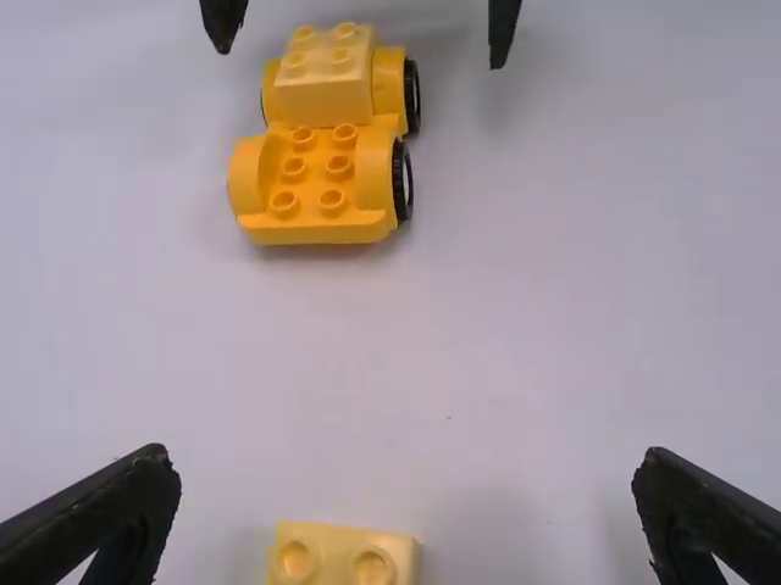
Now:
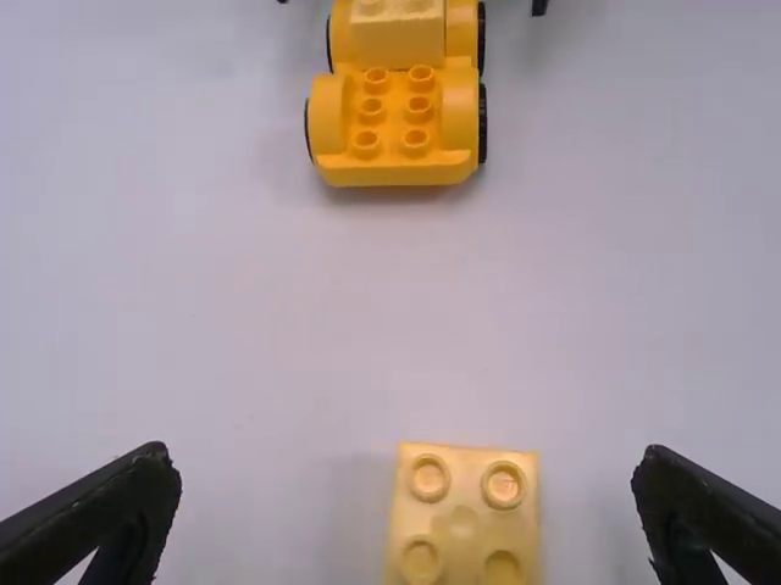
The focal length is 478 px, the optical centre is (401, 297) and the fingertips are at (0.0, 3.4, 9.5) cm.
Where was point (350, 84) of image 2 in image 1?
[276, 144]
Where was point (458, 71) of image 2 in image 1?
[380, 130]
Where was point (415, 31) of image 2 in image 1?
[335, 92]
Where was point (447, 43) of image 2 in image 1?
[374, 101]
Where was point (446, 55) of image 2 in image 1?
[374, 113]
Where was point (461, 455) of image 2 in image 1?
[335, 539]
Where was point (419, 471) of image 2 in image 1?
[288, 555]
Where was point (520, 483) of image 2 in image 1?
[389, 569]
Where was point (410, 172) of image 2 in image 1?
[327, 231]
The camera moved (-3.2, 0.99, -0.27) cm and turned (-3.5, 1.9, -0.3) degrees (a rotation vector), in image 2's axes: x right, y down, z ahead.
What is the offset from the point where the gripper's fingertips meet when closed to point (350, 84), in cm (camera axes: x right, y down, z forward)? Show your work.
Match in image 1: (276, 144)
Lens distortion: small
With the camera's turn undone = (276, 144) rotated by (3.5, -1.9, 0.3) degrees = (257, 109)
Parallax in x = 257 - 350 = -93 px
Pixels from centre = 257 - 401 = -144 px
Depth = (focal length × move right - pixels from centre × move ahead) / parallax = (478 × (-3.2) - (-144) × (-0.27)) / (-93) = (-1529.6 - 38.88) / (-93) = -1568.48 / (-93) = 16.9 cm
Right of the camera = (x - centre x) × depth / focal length = (350 - 401) × 16.9 / 478 = -1.8 cm
Down from the camera = (y - centre y) × depth / focal length = (84 - 297) × 16.9 / 478 = -7.5 cm
From the fingertips = (right, down, depth) - fingertips = (-1.8, -7.5, 16.9) - (0.0, 3.4, 9.5) = (-1.8, -10.9, 7.4) cm
If I closed now, would that point be between the fingertips? no
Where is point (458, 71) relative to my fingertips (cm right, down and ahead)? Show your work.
Match in image 1: (380, 130)
Lens distortion: small
With the camera's turn undone = (380, 130) rotated by (3.5, -1.9, 0.3) degrees = (364, 96)
Parallax in x = 364 - 458 = -94 px
Pixels from centre = 364 - 401 = -37 px
Depth = (focal length × move right - pixels from centre × move ahead) / parallax = (478 × (-3.2) - (-37) × (-0.27)) / (-94) = (-1529.6 - 9.99) / (-94) = -1539.59 / (-94) = 16.4 cm
Right of the camera = (x - centre x) × depth / focal length = (458 - 401) × 16.4 / 478 = 2.0 cm
Down from the camera = (y - centre y) × depth / focal length = (71 - 297) × 16.4 / 478 = -7.8 cm
From the fingertips = (right, down, depth) - fingertips = (2.0, -7.8, 16.4) - (0.0, 3.4, 9.5) = (2.0, -11.2, 6.9) cm
If I closed now, would that point be between the fingertips? no
